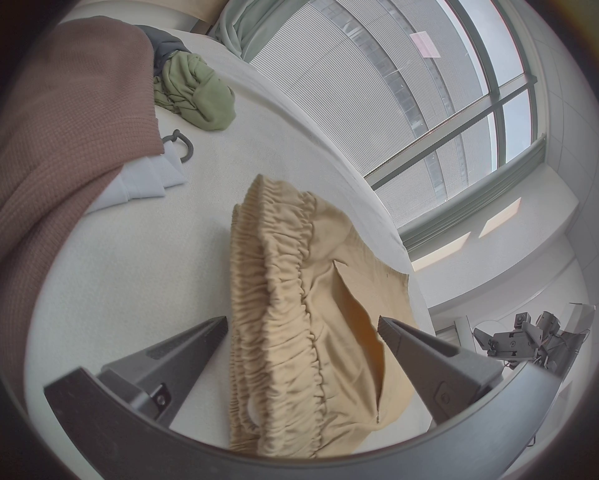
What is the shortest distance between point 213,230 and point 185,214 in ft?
0.073

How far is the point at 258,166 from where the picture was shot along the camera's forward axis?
0.179 meters

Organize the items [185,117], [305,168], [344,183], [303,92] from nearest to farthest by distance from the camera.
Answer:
1. [185,117]
2. [305,168]
3. [344,183]
4. [303,92]

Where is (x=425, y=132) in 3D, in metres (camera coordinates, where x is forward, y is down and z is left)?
(0.988, -0.911, -1.064)

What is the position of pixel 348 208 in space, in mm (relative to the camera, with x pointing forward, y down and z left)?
(358, -72, -114)

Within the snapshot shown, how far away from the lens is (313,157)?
359 mm

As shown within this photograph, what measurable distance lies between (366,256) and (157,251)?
0.737 feet

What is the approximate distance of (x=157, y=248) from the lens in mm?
72

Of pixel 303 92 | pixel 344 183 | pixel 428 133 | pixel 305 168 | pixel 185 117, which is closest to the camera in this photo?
pixel 185 117

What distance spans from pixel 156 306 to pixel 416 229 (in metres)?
2.017

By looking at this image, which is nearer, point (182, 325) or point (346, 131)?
point (182, 325)

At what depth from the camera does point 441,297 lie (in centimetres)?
138.8

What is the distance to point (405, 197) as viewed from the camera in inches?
54.26

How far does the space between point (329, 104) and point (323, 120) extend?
4.79 inches

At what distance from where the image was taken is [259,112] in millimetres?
269

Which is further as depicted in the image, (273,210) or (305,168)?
(305,168)

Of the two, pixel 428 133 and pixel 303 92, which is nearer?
pixel 303 92

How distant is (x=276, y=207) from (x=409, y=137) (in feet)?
5.210

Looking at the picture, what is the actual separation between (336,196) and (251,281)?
0.307 m

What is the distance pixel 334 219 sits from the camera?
0.111m

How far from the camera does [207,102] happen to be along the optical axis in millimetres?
124

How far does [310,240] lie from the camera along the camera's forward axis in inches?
3.31

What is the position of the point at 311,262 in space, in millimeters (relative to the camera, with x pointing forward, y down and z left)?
(91, 13, -7)
